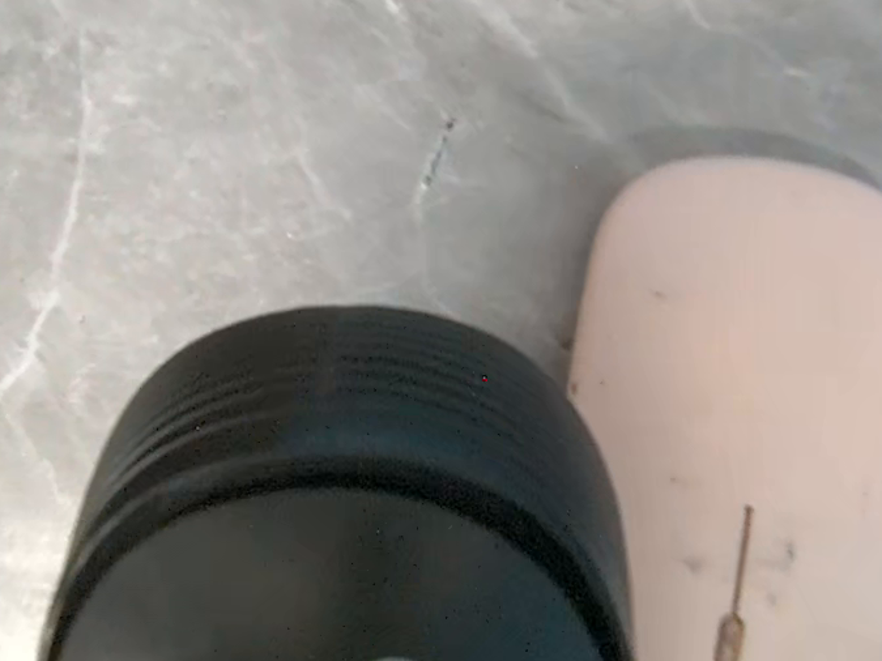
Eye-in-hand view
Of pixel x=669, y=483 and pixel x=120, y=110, pixel x=120, y=110 is lower.
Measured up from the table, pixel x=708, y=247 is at 1.8cm.
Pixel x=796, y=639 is 2.5cm above the table.
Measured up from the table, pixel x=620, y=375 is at 2.0cm.
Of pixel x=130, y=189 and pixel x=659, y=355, pixel x=130, y=189 is lower.
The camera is 16.6cm above the table.
